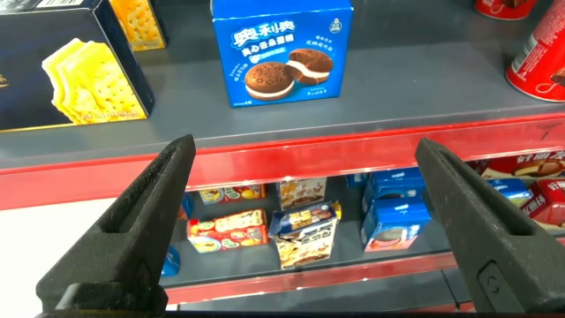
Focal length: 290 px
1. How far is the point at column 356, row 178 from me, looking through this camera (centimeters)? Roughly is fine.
67
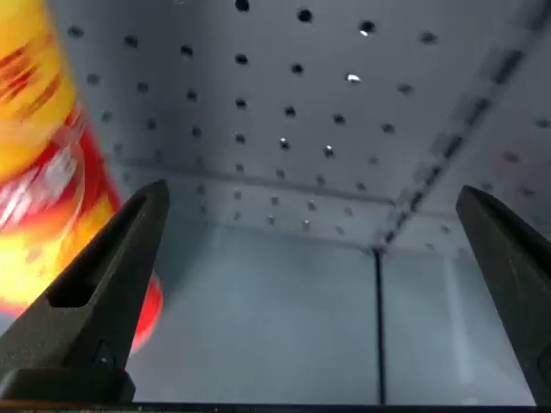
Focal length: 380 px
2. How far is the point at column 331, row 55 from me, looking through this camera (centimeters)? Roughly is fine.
17
